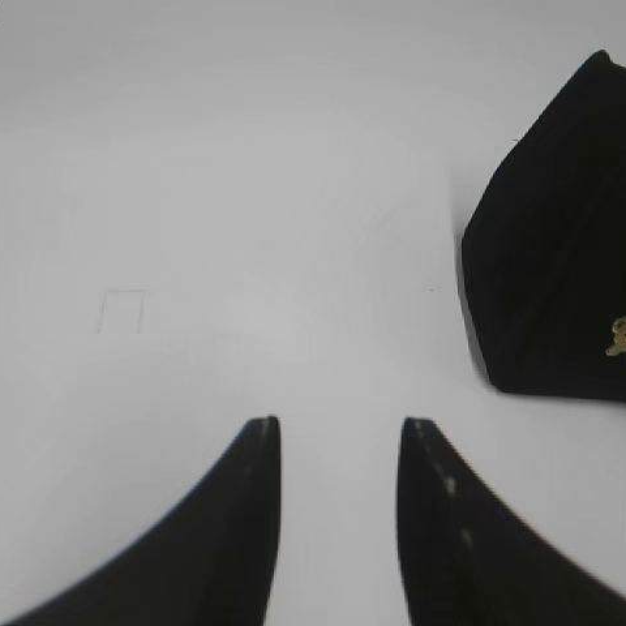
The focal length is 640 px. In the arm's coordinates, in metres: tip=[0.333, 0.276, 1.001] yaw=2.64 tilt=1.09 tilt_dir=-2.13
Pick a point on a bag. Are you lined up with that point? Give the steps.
Bag: pixel (575, 249)
Going straight down, the gripper lands: below the picture
Gap right in the picture: about 0.153 m
Gap up in the picture: about 0.209 m
Picture right, in the arm's axes = (cos(yaw), sin(yaw)) = (cos(2.64), sin(2.64)) = (-0.877, 0.481)
Picture up, in the arm's axes = (-sin(yaw), cos(yaw)) = (-0.481, -0.877)
Move = gap right * picture right + gap up * picture up = 0.153 * (-0.877, 0.481) + 0.209 * (-0.481, -0.877) = (-0.235, -0.110) m
New position = tip + move = (0.333, 0.276) + (-0.235, -0.110) = (0.098, 0.166) m
Length of the move = sqrt((-0.235)^2 + (-0.110)^2) = 0.259 m
Lined up (within 0.02 m)? 0.259 >= 0.02, so no
